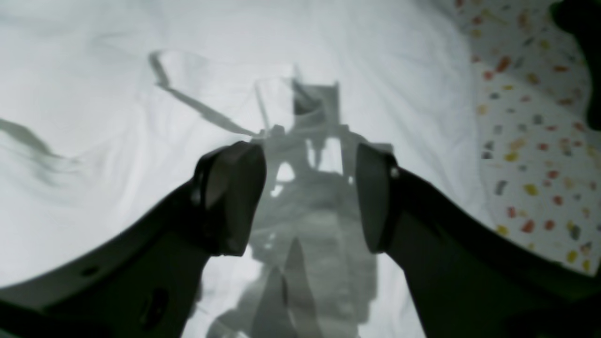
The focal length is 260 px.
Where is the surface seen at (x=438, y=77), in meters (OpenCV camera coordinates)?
(0.122, -0.082, 0.229)

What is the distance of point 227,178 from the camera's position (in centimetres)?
8.2

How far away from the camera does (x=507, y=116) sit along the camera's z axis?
0.766ft

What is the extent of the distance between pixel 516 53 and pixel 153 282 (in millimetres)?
331

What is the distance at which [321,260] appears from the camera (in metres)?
0.20

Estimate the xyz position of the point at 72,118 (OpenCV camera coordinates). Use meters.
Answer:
(-0.174, -0.038, 0.193)

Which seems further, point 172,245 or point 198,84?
point 198,84

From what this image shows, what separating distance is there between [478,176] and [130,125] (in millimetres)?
289

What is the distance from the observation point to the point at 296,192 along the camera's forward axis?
0.667 feet

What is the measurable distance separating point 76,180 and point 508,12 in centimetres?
40.6

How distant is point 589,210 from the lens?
23.3 centimetres

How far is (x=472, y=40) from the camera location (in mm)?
238

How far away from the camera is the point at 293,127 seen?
0.21 m

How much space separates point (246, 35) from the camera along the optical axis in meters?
0.22

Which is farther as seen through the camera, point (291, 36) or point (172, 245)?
point (291, 36)

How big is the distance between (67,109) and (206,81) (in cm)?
10.5

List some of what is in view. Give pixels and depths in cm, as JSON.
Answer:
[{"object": "T-shirt", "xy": [104, 122], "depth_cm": 19.5}]
